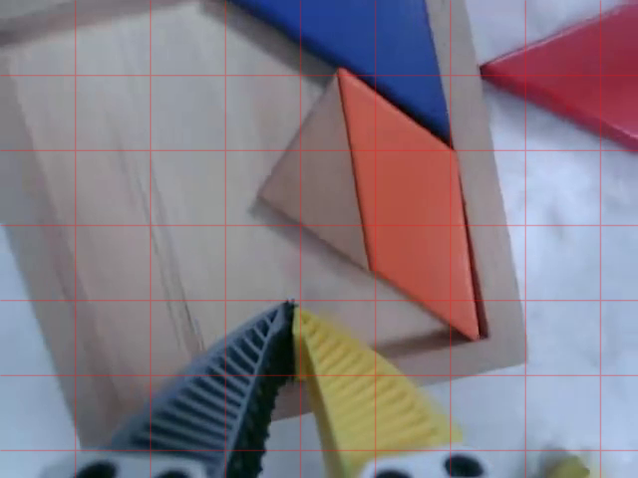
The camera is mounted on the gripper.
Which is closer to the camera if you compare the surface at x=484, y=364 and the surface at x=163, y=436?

The surface at x=163, y=436.

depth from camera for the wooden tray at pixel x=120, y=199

Approx. 11.9 cm.

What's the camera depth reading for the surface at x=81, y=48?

Approx. 11.3 cm.

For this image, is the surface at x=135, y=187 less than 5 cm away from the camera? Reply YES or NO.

NO.

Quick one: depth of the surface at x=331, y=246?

Approx. 12.1 cm.

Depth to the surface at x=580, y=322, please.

Approx. 12.9 cm.

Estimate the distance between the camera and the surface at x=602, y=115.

Approx. 11.3 cm.

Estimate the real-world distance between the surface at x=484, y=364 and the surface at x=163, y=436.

Approx. 8.4 cm.

